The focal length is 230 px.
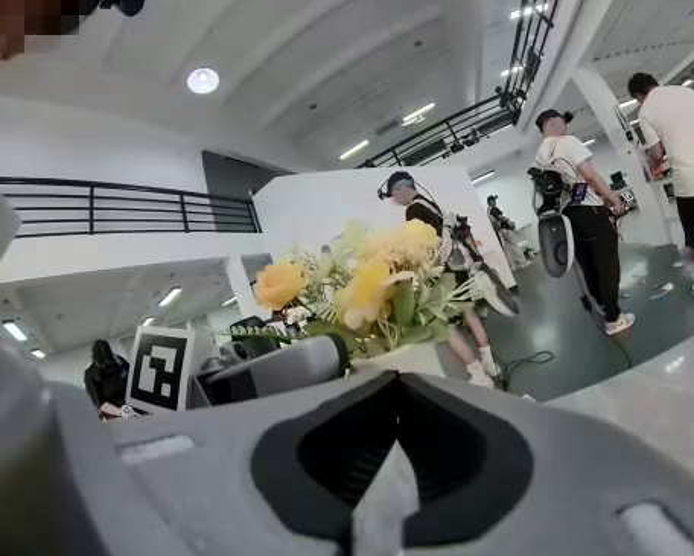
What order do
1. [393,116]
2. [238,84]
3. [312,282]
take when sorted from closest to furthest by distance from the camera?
[312,282] < [238,84] < [393,116]

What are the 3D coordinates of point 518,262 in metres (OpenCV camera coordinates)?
(3.409, -0.262, 3.800)

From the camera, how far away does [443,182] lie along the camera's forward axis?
2.914m

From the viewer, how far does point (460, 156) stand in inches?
162.88

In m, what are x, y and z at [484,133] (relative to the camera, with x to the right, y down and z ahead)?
(3.047, -3.338, 4.043)

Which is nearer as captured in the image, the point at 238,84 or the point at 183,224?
the point at 183,224

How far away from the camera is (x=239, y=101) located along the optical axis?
15.962 feet

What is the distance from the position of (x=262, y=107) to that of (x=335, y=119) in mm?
2291

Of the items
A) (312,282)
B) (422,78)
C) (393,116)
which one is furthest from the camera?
(393,116)

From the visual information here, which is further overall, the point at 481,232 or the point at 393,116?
the point at 393,116

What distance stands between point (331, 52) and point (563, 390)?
7.076m

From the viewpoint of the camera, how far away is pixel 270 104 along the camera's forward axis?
5273 mm

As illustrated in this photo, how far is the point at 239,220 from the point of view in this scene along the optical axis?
4.868 m

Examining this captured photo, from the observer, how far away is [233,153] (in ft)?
16.745

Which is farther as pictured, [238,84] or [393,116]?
[393,116]

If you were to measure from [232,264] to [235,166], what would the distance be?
2800 millimetres

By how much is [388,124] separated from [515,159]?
464.7 cm

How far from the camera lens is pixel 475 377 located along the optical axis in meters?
1.330

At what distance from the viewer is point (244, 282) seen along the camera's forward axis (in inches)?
166.05

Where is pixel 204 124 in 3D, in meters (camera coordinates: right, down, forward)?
(-3.457, -3.416, 4.430)

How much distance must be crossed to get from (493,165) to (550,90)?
241.7cm

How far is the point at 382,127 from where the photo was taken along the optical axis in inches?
279.61

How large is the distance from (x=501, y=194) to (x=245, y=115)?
706.5 cm
